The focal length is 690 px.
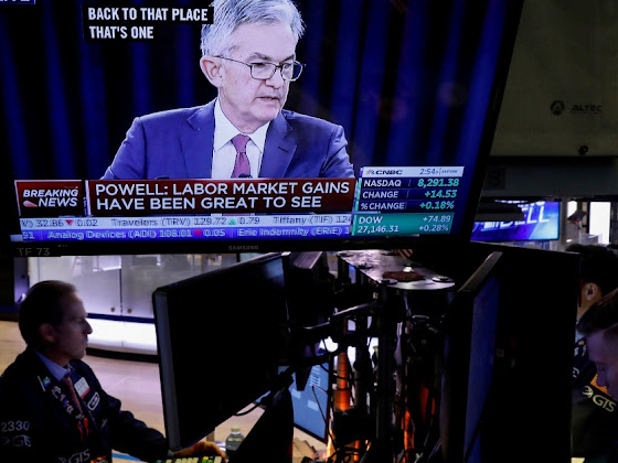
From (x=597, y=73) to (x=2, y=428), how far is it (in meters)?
2.19

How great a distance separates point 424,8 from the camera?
1.63m

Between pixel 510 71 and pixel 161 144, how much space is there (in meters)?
1.03

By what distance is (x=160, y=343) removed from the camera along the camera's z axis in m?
1.60

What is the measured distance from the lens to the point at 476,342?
5.48 feet

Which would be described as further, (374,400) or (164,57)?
(374,400)

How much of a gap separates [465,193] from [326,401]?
106cm

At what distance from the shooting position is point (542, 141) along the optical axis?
204cm

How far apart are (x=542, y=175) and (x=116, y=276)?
5.46 meters

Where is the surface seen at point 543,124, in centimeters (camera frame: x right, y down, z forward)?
(68, -31, 204)

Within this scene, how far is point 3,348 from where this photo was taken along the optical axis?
6.76 meters

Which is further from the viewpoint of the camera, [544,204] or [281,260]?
[544,204]

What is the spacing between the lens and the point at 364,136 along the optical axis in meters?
1.73

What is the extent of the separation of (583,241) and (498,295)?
17.1ft

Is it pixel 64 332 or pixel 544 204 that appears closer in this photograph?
pixel 64 332

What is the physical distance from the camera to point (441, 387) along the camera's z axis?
1681 millimetres

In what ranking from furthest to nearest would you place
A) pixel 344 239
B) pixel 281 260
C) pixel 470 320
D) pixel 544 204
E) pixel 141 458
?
pixel 544 204 > pixel 141 458 > pixel 281 260 > pixel 344 239 > pixel 470 320

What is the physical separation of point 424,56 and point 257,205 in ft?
1.78

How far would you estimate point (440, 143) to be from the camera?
1777 millimetres

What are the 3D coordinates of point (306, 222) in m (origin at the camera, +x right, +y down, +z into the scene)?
(-0.01, -0.02, 1.80)

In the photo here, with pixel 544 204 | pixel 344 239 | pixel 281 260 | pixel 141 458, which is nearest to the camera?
pixel 344 239

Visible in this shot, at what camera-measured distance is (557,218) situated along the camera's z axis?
5903 mm

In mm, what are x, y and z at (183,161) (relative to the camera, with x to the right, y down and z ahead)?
(-308, -172, 1695)
